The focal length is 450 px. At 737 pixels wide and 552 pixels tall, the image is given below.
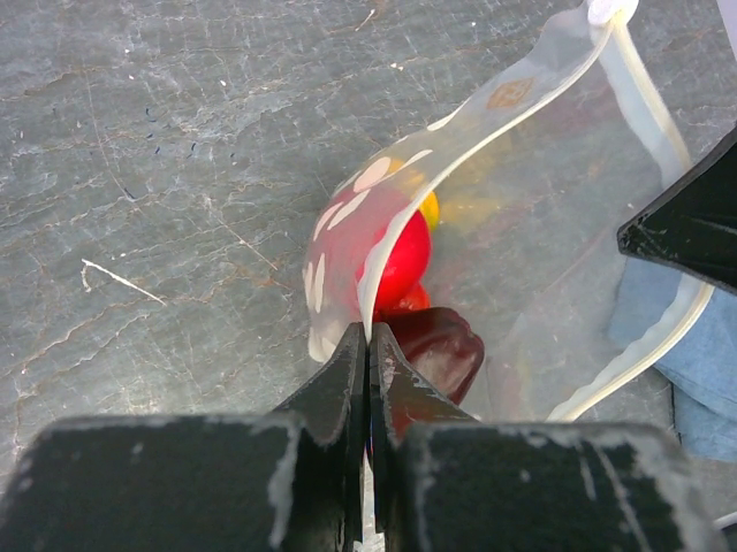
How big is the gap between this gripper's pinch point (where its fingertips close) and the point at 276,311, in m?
0.23

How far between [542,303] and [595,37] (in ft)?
0.99

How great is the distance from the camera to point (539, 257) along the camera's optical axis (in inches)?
17.31

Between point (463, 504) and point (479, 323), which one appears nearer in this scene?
point (463, 504)

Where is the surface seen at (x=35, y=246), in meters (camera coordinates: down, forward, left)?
(-0.021, 0.328, 0.251)

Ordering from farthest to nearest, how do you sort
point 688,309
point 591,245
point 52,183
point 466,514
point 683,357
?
1. point 591,245
2. point 683,357
3. point 52,183
4. point 688,309
5. point 466,514

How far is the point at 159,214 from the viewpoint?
355mm

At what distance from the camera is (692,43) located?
1.828 feet

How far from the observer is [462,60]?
0.46m

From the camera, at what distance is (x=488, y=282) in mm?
420

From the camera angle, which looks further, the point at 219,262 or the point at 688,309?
the point at 219,262

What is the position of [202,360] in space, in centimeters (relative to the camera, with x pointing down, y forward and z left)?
(6.5, 34.3, 13.3)

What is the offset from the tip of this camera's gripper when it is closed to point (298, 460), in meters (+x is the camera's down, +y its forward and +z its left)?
(-0.004, -0.113, 0.004)

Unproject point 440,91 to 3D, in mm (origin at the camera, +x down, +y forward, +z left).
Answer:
(-183, 446, -65)

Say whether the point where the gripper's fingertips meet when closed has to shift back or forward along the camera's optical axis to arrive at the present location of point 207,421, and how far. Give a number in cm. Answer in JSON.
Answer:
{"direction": "back", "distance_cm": 11.6}

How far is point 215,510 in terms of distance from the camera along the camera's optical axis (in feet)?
0.10

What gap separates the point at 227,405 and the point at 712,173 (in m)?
0.33

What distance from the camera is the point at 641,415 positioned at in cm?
43.7

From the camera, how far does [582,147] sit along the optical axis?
480 mm

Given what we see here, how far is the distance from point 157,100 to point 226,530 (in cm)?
41.6

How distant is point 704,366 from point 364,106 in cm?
39.7

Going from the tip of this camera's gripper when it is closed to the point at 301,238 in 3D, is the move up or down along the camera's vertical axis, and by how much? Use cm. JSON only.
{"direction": "up", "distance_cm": 5.0}

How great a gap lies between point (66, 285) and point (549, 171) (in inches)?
17.52

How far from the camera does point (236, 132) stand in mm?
383

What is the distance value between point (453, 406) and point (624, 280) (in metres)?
0.45

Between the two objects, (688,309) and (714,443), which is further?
(714,443)

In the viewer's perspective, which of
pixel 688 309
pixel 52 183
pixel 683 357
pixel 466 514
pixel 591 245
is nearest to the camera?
pixel 466 514
